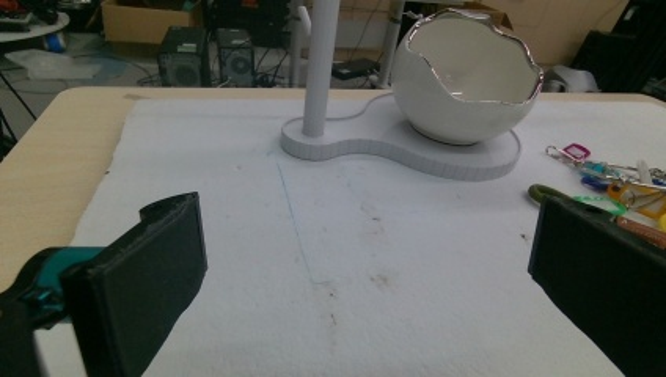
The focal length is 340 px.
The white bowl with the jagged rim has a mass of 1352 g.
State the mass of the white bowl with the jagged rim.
1352 g

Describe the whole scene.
A table covered with a white sheet holds a pale stand with an upright post, a white bowl with a jagged rim, and a colourful bunch of keyring-like items on the right. Two dark gripper fingers reach in from the left and right edges. Behind the table are a cardboard box, dark speakers and cables on the floor.

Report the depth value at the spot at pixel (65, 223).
Estimated at 23.9 centimeters.

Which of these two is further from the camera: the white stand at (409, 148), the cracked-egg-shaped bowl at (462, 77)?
The cracked-egg-shaped bowl is farther.

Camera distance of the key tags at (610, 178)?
Roughly 32.7 centimeters from the viewpoint.

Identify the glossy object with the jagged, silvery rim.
It is a white bowl shaped like a cracked eggshell.

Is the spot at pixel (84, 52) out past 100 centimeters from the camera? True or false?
True

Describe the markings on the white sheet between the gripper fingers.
The sheet has a thin, faint blue line and some dark smudges.

